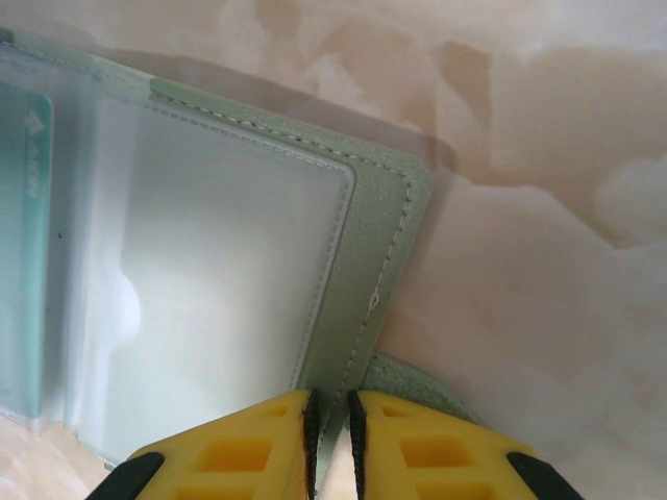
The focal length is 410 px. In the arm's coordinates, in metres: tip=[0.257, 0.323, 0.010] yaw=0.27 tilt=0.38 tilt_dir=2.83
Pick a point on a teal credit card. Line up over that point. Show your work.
Teal credit card: pixel (26, 114)
Where the gripper would land: (336, 409)
Offset right in the picture ≈ -0.067 m
Offset up in the picture ≈ 0.065 m
Picture right, in the arm's axes = (cos(yaw), sin(yaw)) = (cos(0.27), sin(0.27)) = (0.964, 0.267)
Picture up, in the arm's axes = (-sin(yaw), cos(yaw)) = (-0.267, 0.964)
Move = offset right · picture right + offset up · picture up = -0.067 · (0.964, 0.267) + 0.065 · (-0.267, 0.964) = (-0.082, 0.045) m
New position = tip + move = (0.257, 0.323) + (-0.082, 0.045) = (0.175, 0.368) m
Distance to move = √((-0.082)² + 0.045²) = 0.094 m
Lined up before the move (within 0.02 m)? 0.094 ≥ 0.02, so no
